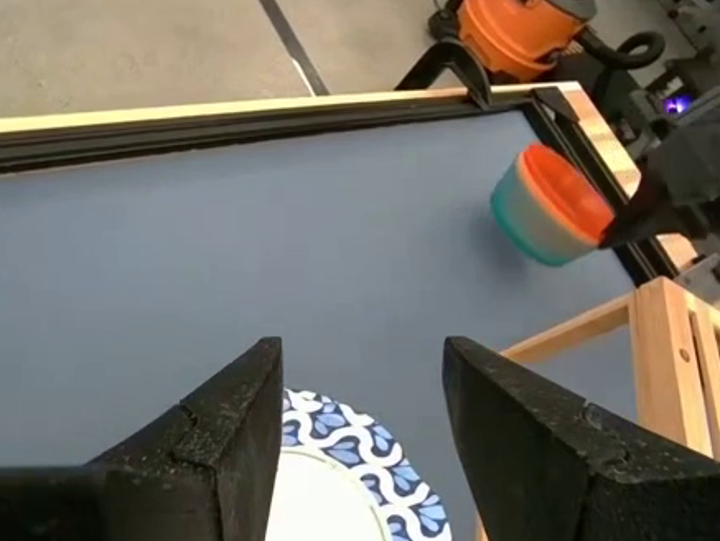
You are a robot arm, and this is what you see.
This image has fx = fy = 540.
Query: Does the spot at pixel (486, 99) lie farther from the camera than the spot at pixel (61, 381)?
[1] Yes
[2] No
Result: 1
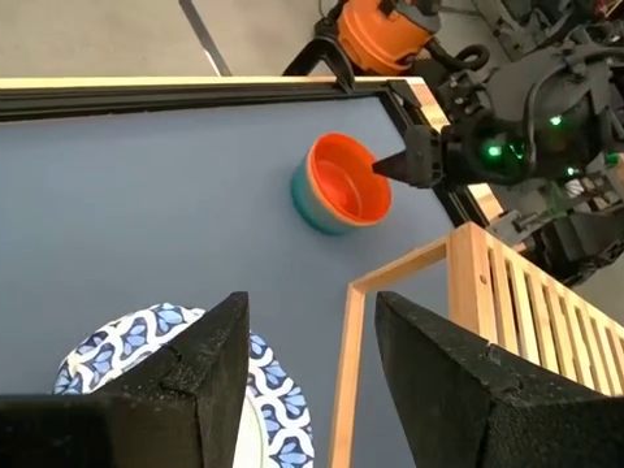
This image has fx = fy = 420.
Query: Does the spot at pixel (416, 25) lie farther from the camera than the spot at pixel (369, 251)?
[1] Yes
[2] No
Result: 1
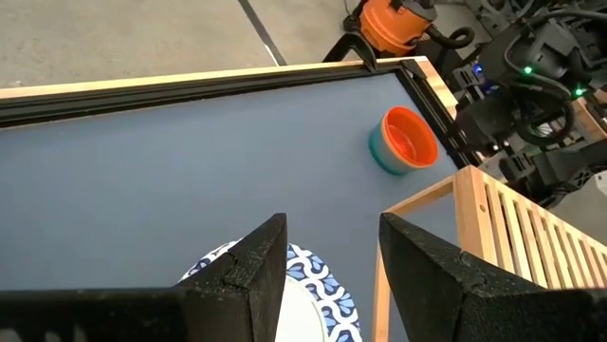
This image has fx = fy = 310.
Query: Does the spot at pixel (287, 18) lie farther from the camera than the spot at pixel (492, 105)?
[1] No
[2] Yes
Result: 2
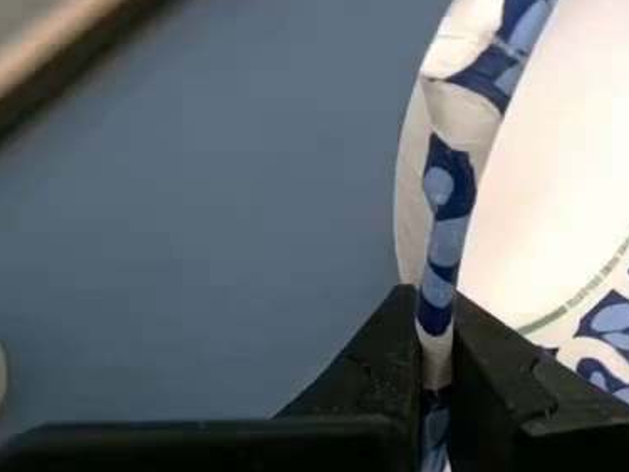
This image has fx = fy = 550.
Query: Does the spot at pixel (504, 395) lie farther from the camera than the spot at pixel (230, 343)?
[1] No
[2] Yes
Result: 1
